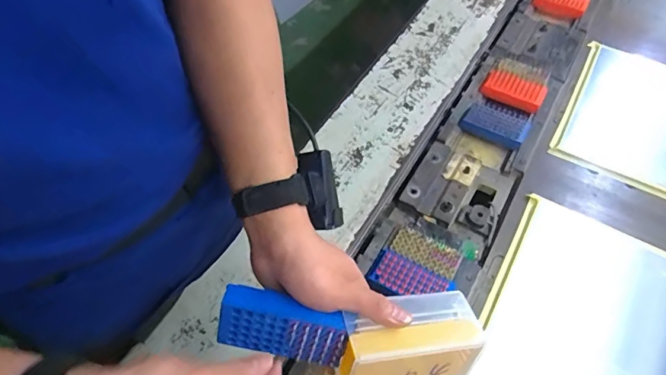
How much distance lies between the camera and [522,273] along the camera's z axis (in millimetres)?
658

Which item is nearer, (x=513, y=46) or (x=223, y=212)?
(x=223, y=212)

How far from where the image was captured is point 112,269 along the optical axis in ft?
1.305

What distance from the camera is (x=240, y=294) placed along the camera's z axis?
0.368 metres

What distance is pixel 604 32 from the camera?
1045 millimetres

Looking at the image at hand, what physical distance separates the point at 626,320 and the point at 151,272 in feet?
1.988

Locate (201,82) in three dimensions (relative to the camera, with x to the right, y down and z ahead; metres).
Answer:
(-0.109, -0.087, 0.368)

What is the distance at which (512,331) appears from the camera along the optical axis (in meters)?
0.604

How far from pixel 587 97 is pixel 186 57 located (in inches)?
37.77

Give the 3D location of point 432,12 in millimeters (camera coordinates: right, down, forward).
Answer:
(217, -383, 969)

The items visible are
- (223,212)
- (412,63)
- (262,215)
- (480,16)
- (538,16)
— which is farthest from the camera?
(538,16)

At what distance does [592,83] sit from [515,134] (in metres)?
0.356

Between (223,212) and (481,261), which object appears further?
(481,261)

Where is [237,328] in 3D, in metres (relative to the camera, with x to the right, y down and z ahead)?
(-0.081, 0.119, 0.376)

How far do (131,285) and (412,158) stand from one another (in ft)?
1.595

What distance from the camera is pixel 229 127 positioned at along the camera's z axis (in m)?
0.376

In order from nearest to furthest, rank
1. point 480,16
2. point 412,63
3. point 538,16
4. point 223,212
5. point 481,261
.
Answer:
point 223,212 → point 481,261 → point 412,63 → point 480,16 → point 538,16

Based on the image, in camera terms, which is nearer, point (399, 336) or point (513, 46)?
point (399, 336)

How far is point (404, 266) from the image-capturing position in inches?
25.53

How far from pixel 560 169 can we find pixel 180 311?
65.7 centimetres

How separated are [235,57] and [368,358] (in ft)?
0.856

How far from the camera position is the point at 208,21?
1.145ft

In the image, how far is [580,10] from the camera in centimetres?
104.7
